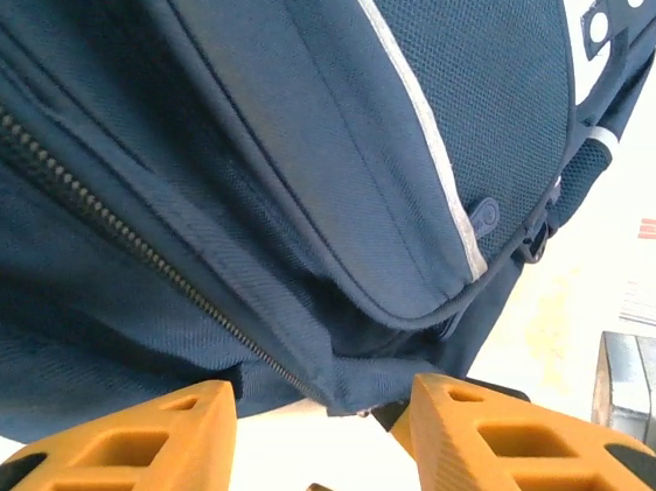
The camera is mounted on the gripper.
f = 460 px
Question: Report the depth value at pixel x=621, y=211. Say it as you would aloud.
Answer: nineteen inches

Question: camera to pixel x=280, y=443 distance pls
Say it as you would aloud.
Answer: nine inches

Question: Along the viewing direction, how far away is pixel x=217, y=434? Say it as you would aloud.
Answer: three inches

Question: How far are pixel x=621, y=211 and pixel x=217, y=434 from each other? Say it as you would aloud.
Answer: twenty-one inches

